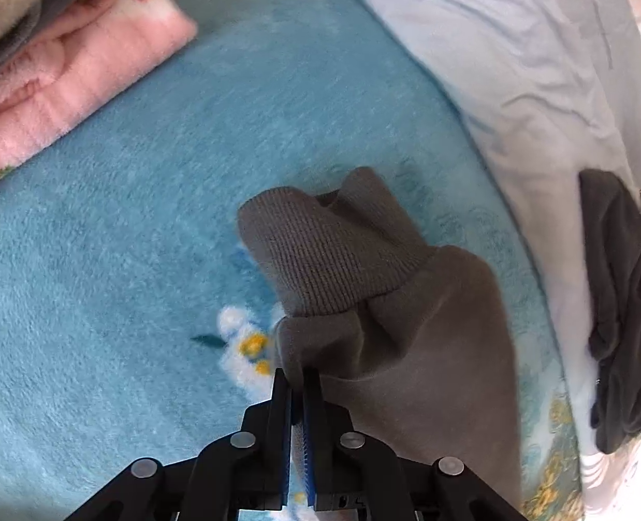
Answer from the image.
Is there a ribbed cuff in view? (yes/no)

yes

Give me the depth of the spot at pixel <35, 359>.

around 9 cm

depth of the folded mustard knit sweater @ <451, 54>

This image doesn't seem to have a folded mustard knit sweater in it.

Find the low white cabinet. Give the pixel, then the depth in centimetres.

I can't answer that: there isn't a low white cabinet in the photo.

